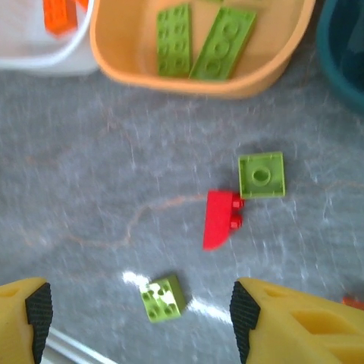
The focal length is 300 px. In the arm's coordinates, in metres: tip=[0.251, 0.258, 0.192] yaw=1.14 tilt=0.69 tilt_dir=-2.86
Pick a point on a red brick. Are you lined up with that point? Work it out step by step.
Red brick: at (221, 220)
Where the gripper would land, going straight down: (241, 230)
Error right in the picture ≈ -0.010 m
Error up in the picture ≈ 0.010 m
Picture right, in the arm's axes = (cos(yaw), sin(yaw)) = (cos(1.14), sin(1.14)) = (0.418, 0.909)
Picture up, in the arm's axes = (-sin(yaw), cos(yaw)) = (-0.909, 0.418)
Move = error right × picture right + error up × picture up = -0.010 × (0.418, 0.909) + 0.010 × (-0.909, 0.418) = (-0.013, -0.005) m
New position = tip + move = (0.251, 0.258) + (-0.013, -0.005) = (0.238, 0.253) m
Length of the move = √((-0.013)² + (-0.005)²) = 0.014 m
Lined up (within 0.02 m)? 0.014 < 0.02, so yes
